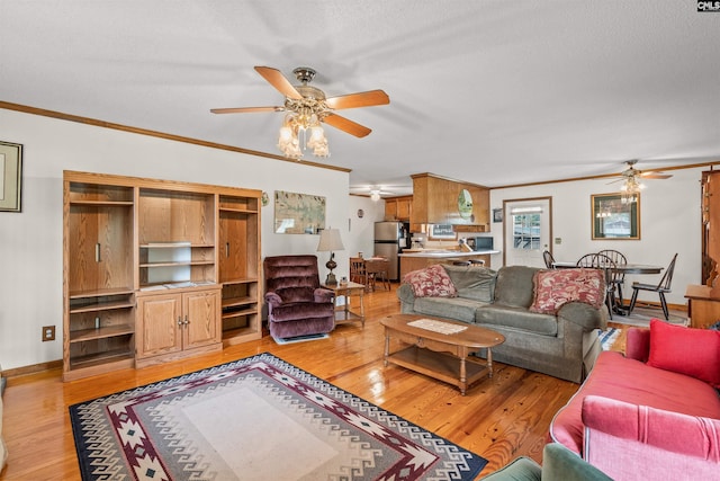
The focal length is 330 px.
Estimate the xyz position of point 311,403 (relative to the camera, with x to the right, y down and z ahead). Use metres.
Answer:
(-0.36, 1.21, 2.45)

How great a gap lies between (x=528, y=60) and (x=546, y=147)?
2.49m

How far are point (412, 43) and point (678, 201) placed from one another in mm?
6138

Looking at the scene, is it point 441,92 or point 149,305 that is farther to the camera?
point 149,305

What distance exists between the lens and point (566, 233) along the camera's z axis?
6.74 metres

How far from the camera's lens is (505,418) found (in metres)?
2.28

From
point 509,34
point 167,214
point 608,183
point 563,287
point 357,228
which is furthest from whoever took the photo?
point 357,228

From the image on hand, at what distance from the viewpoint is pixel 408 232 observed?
871 cm

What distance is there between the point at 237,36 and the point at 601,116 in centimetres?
326

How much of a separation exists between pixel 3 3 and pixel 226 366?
9.40 ft

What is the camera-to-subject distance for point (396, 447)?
195cm

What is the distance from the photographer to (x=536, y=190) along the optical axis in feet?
23.4

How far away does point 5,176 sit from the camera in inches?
112

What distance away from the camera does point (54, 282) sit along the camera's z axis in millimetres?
3098

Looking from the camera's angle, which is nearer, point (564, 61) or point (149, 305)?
point (564, 61)

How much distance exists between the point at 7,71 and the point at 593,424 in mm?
3852

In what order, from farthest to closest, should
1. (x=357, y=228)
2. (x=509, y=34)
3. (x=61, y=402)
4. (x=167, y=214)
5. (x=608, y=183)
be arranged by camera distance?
(x=357, y=228) > (x=608, y=183) > (x=167, y=214) > (x=61, y=402) > (x=509, y=34)

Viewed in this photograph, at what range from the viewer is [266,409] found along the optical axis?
2373 mm

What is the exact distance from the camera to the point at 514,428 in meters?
2.16

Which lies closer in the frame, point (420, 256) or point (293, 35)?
point (293, 35)

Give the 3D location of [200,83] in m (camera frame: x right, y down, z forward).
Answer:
(-1.19, -1.17, 2.48)

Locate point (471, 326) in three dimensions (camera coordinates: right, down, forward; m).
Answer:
(1.03, 0.79, 3.06)

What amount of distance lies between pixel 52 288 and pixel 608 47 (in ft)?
15.7
